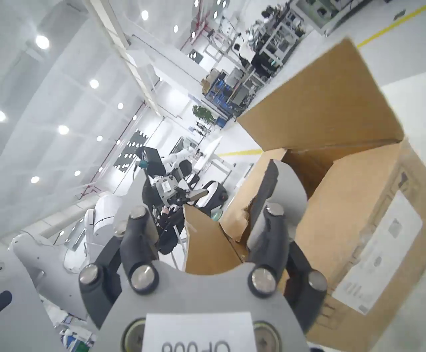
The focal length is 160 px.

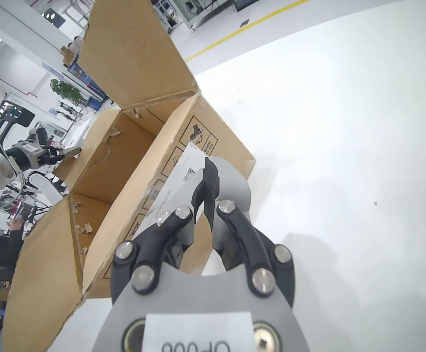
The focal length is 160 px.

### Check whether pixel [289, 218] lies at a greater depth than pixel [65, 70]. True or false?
false

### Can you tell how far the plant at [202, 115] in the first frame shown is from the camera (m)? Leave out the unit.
6.98

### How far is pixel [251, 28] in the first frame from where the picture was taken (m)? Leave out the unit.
4.30

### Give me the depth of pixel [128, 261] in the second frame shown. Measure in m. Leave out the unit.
0.06

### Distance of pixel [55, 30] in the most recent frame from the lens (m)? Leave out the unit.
4.04

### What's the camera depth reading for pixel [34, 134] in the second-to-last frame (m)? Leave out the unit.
4.37

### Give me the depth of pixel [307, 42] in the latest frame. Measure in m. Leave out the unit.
0.32

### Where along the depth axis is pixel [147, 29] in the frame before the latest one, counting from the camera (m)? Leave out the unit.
5.14

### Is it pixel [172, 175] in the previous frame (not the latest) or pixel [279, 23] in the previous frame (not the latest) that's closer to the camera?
pixel [172, 175] in the previous frame (not the latest)

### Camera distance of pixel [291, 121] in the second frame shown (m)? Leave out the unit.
0.27

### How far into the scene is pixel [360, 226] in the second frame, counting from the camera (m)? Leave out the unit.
0.16

